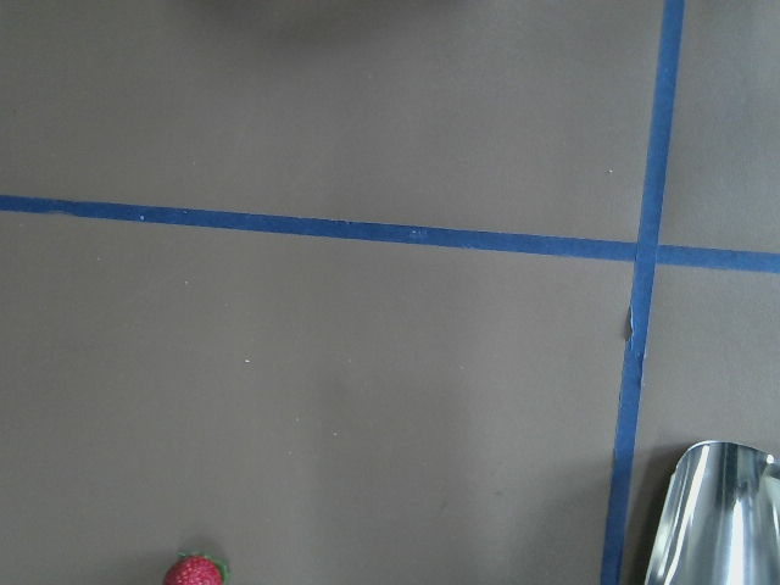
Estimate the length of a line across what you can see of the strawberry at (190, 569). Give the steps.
Actual size ≈ 3.2 cm
Edge pixels: (171, 569), (226, 569)
Size in the image = 226 − 171 = 55 px
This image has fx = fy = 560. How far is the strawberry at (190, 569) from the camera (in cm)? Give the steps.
Distance from the camera = focal length × actual size / size in the image = 560 × 3.2 / 55 = 32.6 cm
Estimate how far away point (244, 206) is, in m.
0.329
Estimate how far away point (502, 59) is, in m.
0.304
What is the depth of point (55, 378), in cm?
35.1
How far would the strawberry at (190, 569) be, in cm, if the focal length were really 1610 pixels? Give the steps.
Distance from the camera = focal length × actual size / size in the image = 1610 × 3.2 / 55 = 93.7 cm
